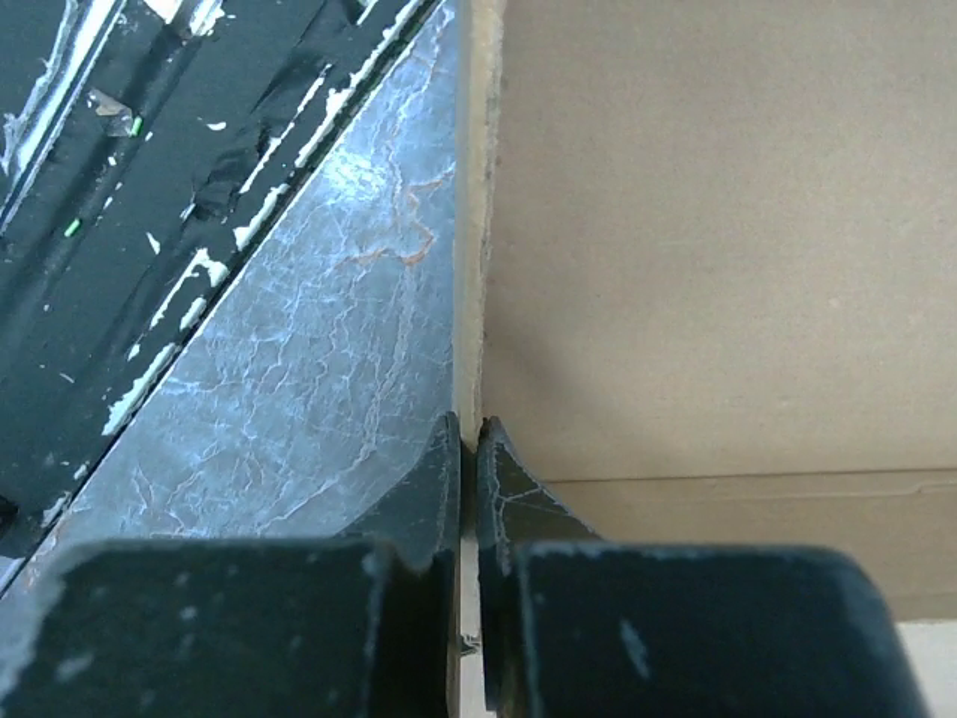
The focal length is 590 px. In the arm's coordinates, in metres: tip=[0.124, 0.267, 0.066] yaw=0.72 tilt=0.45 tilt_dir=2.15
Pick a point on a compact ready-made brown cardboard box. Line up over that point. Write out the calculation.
Compact ready-made brown cardboard box: at (706, 268)
Going straight down, the gripper lands at: (461, 338)
Gap right in the image: about 0.078 m
Gap up in the image: about 0.026 m
Image right, in the arm's axes = (cos(yaw), sin(yaw)) = (cos(0.72), sin(0.72)) = (0.752, 0.659)
Image up, in the arm's axes = (-sin(yaw), cos(yaw)) = (-0.659, 0.752)
Move = gap right * image right + gap up * image up = 0.078 * (0.752, 0.659) + 0.026 * (-0.659, 0.752) = (0.042, 0.071) m
Goal = tip + move = (0.124, 0.267) + (0.042, 0.071) = (0.166, 0.338) m
Distance to move = sqrt(0.042^2 + 0.071^2) = 0.082 m
Lined up before the move (within 0.02 m)? 0.082 >= 0.02, so no
